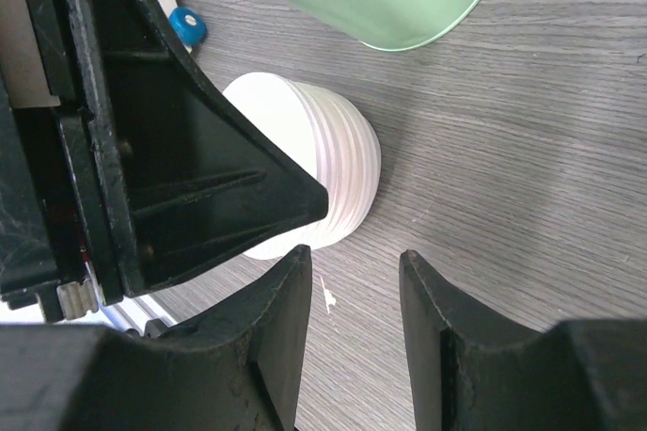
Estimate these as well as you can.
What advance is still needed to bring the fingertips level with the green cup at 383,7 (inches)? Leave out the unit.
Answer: 3.8
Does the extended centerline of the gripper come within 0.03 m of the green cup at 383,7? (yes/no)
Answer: No.
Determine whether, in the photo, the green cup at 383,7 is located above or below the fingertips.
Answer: Above.
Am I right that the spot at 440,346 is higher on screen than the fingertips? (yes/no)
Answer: No.
